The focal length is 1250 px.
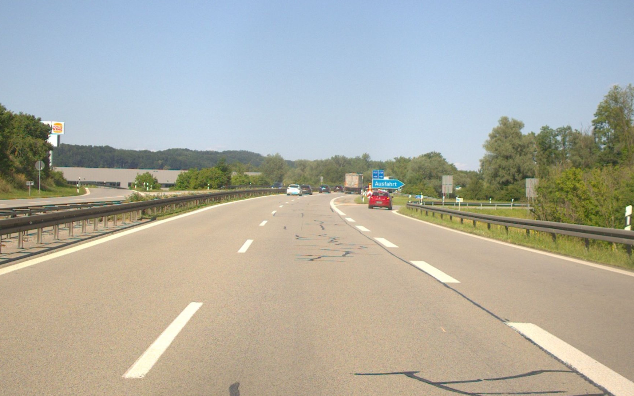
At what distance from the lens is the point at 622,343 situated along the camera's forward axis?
40.7ft

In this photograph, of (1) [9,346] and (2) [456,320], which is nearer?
(1) [9,346]

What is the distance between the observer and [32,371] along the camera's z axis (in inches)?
394

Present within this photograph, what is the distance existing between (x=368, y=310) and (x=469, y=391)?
19.7 feet

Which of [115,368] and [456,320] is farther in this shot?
[456,320]

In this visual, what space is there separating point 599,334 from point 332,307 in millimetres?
3684

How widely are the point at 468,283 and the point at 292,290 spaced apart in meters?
3.37

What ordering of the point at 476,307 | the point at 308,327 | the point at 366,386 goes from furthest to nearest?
1. the point at 476,307
2. the point at 308,327
3. the point at 366,386

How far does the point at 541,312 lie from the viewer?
1554 cm

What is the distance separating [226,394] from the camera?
906 centimetres

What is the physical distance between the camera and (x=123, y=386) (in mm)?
9325

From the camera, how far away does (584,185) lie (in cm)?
7369

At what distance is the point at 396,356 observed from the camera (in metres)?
11.1

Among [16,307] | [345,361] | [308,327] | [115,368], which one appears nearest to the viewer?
[115,368]

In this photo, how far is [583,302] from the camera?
16864 millimetres

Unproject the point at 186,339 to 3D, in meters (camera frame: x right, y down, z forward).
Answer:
(-1.27, 1.37, 12.13)

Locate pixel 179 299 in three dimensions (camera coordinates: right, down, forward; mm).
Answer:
(-1796, 1314, 16241)

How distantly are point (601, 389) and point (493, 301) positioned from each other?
23.6 ft

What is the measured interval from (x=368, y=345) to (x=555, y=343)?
1906 mm

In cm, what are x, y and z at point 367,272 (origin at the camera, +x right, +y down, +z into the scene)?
(89, 130, 2185)

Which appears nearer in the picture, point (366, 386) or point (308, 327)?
point (366, 386)

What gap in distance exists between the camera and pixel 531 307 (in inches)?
631

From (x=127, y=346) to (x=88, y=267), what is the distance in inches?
408
